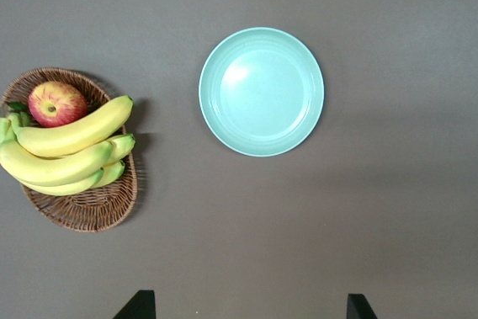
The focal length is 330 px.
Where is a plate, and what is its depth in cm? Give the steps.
Position in the image: (262, 92)
Edges: (261, 27), (261, 156)
Apparent span = 156 − 27 = 129 px
Real span ≈ 19.9 cm
Distance from the camera = focal length × real span ÷ apparent span = 330 × 19.9 ÷ 129 = 50.9 cm
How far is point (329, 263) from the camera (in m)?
0.638
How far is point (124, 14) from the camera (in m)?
0.504
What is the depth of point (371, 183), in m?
0.587
